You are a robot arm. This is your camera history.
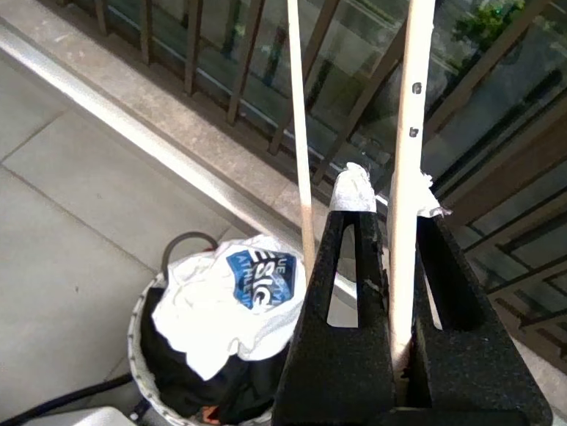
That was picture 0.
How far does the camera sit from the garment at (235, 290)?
0.91 metres
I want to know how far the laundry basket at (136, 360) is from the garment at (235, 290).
0.25 metres
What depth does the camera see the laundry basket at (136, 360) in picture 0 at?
0.97 metres
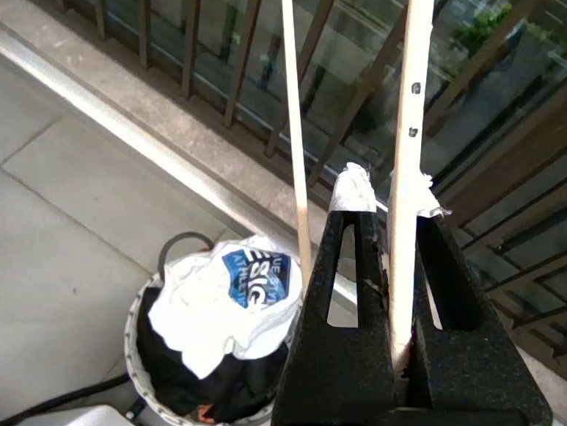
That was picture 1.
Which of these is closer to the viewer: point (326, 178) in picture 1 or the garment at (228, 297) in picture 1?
the garment at (228, 297) in picture 1
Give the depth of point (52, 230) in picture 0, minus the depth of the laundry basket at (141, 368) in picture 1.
0.35 metres
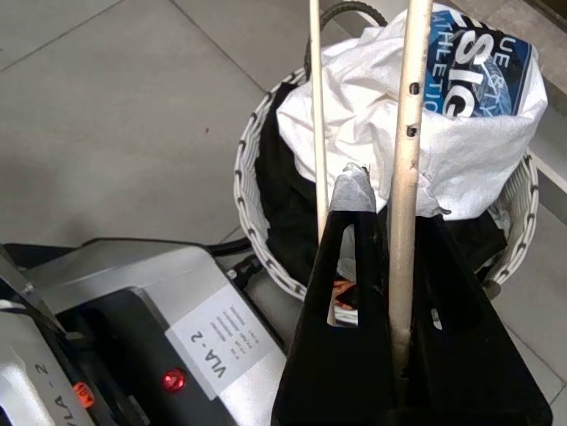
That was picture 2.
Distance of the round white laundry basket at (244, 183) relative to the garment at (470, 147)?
0.26 metres
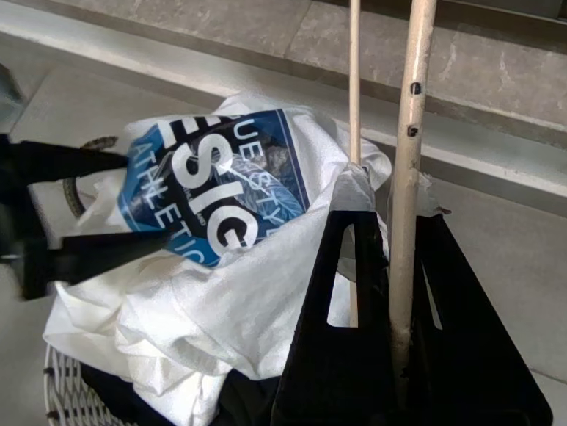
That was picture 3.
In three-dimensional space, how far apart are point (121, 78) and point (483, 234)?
0.77 metres
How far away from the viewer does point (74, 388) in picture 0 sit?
1.23 metres
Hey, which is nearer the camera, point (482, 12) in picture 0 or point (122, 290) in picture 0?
point (482, 12) in picture 0
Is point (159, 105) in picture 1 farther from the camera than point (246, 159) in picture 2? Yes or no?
yes
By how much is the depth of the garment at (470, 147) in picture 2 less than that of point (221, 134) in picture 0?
0.76 metres
